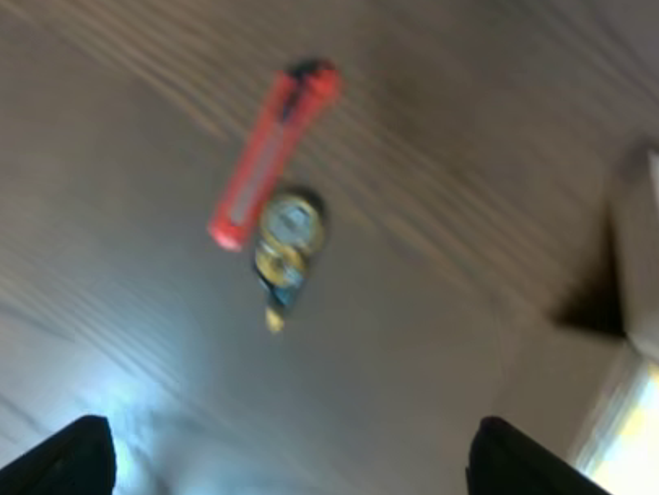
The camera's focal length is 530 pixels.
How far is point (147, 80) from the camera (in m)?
0.38
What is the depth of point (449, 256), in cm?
39.3
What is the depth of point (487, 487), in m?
0.09
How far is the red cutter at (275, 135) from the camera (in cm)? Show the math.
Physical size ≈ 15.1 cm
Edges: (212, 236), (323, 60)
Apparent size = sqrt((323 - 212)^2 + (236 - 60)^2) = 208 px
Distance = focal length * physical size / apparent size = 530 * 15.1 / 208 = 38.5 cm
